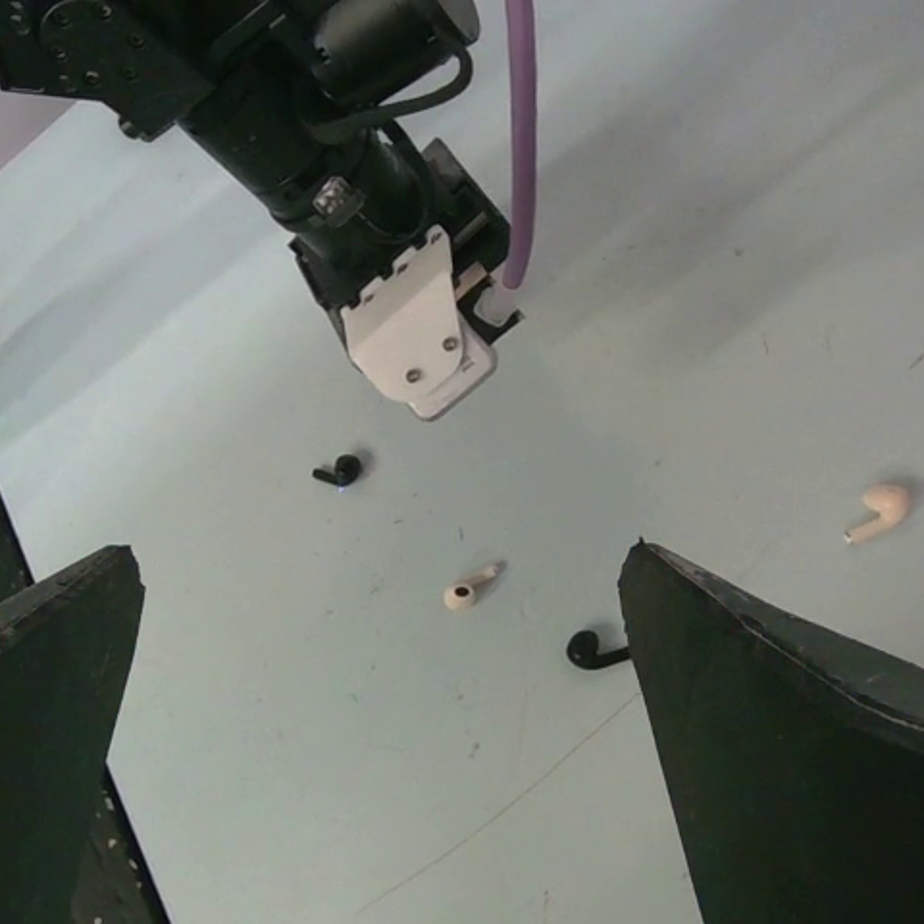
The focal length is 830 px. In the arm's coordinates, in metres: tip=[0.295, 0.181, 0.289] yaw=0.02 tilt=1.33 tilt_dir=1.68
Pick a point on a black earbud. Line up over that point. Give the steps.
Black earbud: at (588, 655)
Going straight down, the gripper lands at: (584, 736)
Offset right in the image ≈ 0.006 m
Offset up in the image ≈ 0.036 m
Image right, in the arm's axes = (cos(yaw), sin(yaw)) = (cos(0.02), sin(0.02)) = (1.000, 0.020)
Image up, in the arm's axes = (-sin(yaw), cos(yaw)) = (-0.020, 1.000)
Move = offset right * image right + offset up * image up = 0.006 * (1.000, 0.020) + 0.036 * (-0.020, 1.000) = (0.005, 0.036) m
Goal = tip + move = (0.295, 0.181) + (0.005, 0.036) = (0.300, 0.217) m
Length of the move = sqrt(0.005^2 + 0.036^2) = 0.036 m
Lined up before moving (within 0.02 m)? 0.036 >= 0.02, so no
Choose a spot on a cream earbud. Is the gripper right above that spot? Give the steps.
Cream earbud: at (888, 499)
Going straight down, the gripper lands at: (584, 736)
Offset right in the image ≈ 0.146 m
Offset up in the image ≈ 0.095 m
Image right, in the arm's axes = (cos(yaw), sin(yaw)) = (cos(0.02), sin(0.02)) = (1.000, 0.020)
Image up, in the arm's axes = (-sin(yaw), cos(yaw)) = (-0.020, 1.000)
Move = offset right * image right + offset up * image up = 0.146 * (1.000, 0.020) + 0.095 * (-0.020, 1.000) = (0.144, 0.098) m
Goal = tip + move = (0.295, 0.181) + (0.144, 0.098) = (0.439, 0.279) m
Length of the move = sqrt(0.144^2 + 0.098^2) = 0.174 m
Lined up (within 0.02 m)? 0.174 >= 0.02, so no
